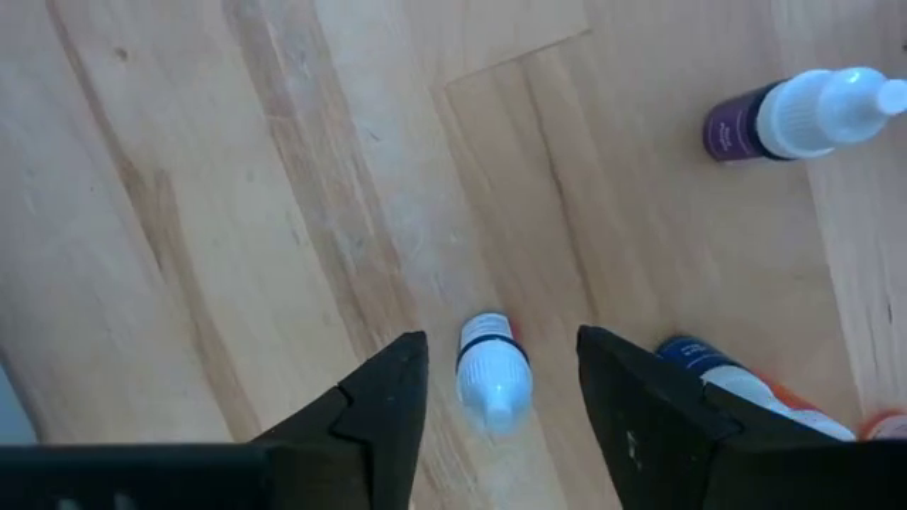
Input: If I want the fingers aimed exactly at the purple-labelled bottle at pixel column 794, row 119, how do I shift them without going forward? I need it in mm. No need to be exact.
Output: 58 millimeters right and 51 millimeters up should do it.
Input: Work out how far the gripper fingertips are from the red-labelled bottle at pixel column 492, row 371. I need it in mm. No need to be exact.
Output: About 15 millimeters straight-line.
